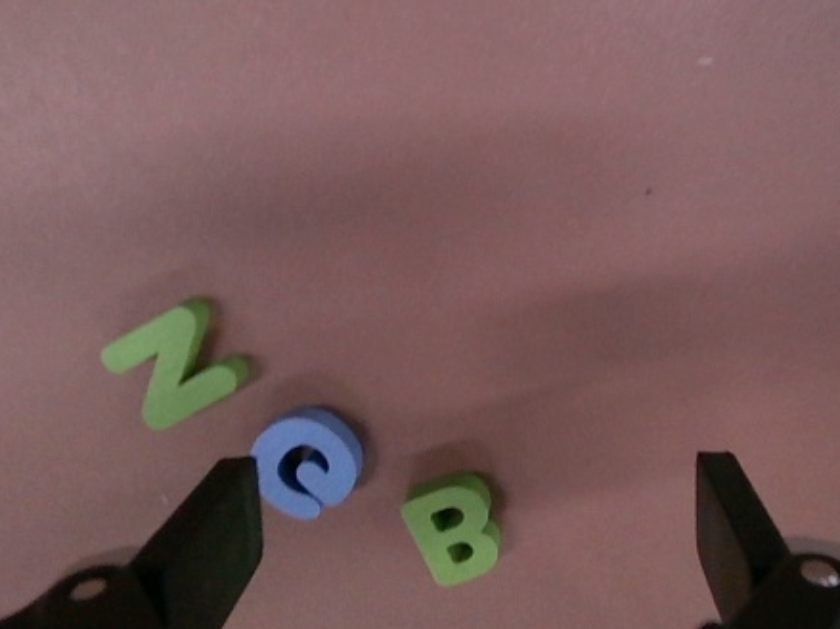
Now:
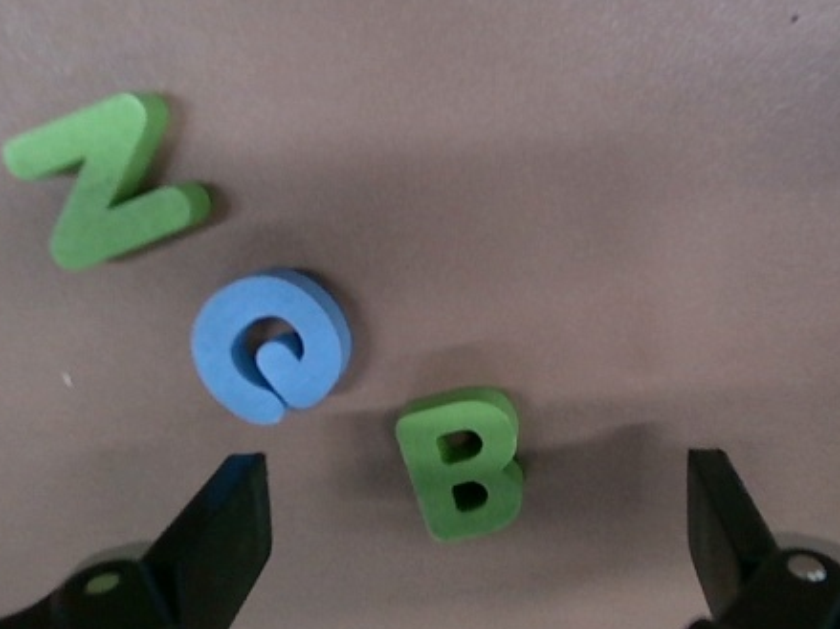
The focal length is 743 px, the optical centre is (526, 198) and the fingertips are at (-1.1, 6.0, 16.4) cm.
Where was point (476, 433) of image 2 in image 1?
[458, 509]
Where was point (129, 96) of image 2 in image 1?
[182, 307]
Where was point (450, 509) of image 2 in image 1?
[447, 562]
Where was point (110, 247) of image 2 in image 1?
[184, 411]
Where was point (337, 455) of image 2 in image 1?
[361, 533]
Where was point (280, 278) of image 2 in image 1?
[305, 417]
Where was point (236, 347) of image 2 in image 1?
[281, 468]
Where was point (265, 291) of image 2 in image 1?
[295, 428]
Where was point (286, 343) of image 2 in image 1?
[315, 462]
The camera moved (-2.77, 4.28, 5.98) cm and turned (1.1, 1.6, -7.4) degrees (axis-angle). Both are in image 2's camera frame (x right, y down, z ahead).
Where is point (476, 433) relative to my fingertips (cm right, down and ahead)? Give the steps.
Same point in image 1: (458, 509)
Lens distortion: small
Corrected for the turn = (458, 509) rotated by (-1.1, -1.6, 7.4) degrees = (395, 514)
Shift in x = 395 − 476 = -81 px
Pixels from centre = 395 − 526 = -131 px
Depth = (focal length × move right − pixels from centre × move ahead) ÷ shift = (743 × (-2.77) − (-131) × 5.98) ÷ (-81) = (-2058.11 − (-783.38)) ÷ (-81) = -1274.73 ÷ (-81) = 15.7 cm
Right of the camera = (x − centre x) × depth ÷ focal length = (476 − 526) × 15.7 ÷ 743 = -1.1 cm
Down from the camera = (y − centre y) × depth ÷ focal length = (433 − 198) × 15.7 ÷ 743 = 5.0 cm
From the fingertips = (right, down, depth) − fingertips = (-1.1, 5.0, 15.7) − (-1.1, 6.0, 16.4) = (0.0, -1.0, -0.7) cm
Would the fingertips close on that exact spot? maybe
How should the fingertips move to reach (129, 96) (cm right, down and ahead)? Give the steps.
Same point in image 1: (182, 307)
Lens distortion: small
Corrected for the turn = (182, 307) rotated by (-1.1, -1.6, 7.4) degrees = (143, 276)
Shift in y = 276 − 96 = 180 px
Pixels from centre = 276 − 198 = 78 px
Depth = (focal length × move down − pixels from centre × move ahead) ÷ shift = (743 × 4.28 − 78 × 5.98) ÷ 180 = (3180.04 − 466.44) ÷ 180 = 2713.6 ÷ 180 = 15.1 cm
Right of the camera = (x − centre x) × depth ÷ focal length = (129 − 526) × 15.1 ÷ 743 = -8.1 cm
Down from the camera = (y − centre y) × depth ÷ focal length = (96 − 198) × 15.1 ÷ 743 = -2.1 cm
From the fingertips = (right, down, depth) − fingertips = (-8.1, -2.1, 15.1) − (-1.1, 6.0, 16.4) = (-7.0, -8.1, -1.3) cm
Would the fingertips close on that exact spot? no
